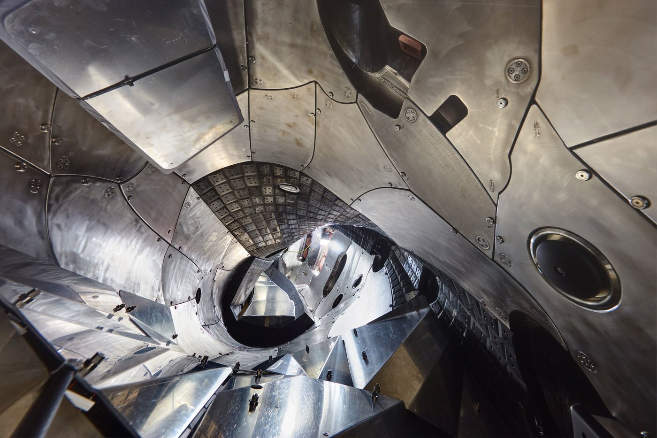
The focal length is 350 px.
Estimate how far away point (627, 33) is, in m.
0.674
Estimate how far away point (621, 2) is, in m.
0.666
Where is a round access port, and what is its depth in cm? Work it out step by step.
Pixel: (575, 269)
Edge pixels: (533, 234), (617, 303)
Size in the image = √((617 - 533)² + (303 - 234)²) = 109 px
True size ≈ 29.0 cm
Depth = focal length × true size / size in the image = 350 × 29.0 / 109 = 93.1 cm
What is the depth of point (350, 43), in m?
1.165
